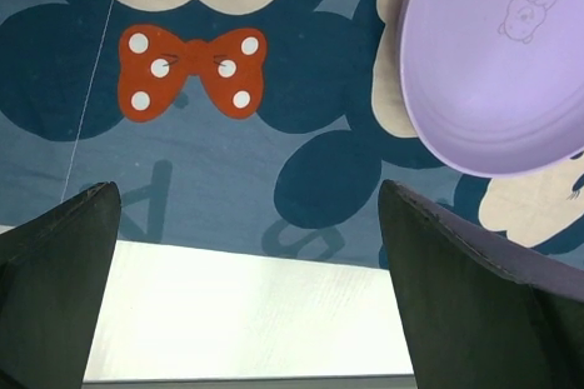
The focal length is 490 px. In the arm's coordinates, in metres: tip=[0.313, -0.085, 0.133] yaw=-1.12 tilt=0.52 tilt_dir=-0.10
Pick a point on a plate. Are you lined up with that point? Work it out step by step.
Plate: at (519, 44)
Going straight down, the gripper lands at: (184, 76)
Error right in the image ≈ 0.201 m
Error up in the image ≈ 0.003 m
Image right, in the arm's axes = (cos(yaw), sin(yaw)) = (cos(-1.12), sin(-1.12)) = (0.436, -0.900)
Image up, in the arm's axes = (-sin(yaw), cos(yaw)) = (0.900, 0.436)
Move = error right * image right + error up * image up = 0.201 * (0.436, -0.900) + 0.003 * (0.900, 0.436) = (0.090, -0.180) m
New position = tip + move = (0.313, -0.085) + (0.090, -0.180) = (0.403, -0.265) m
Distance to move = sqrt(0.090^2 + (-0.180)^2) = 0.201 m
Lined up (within 0.02 m)? 0.201 >= 0.02, so no
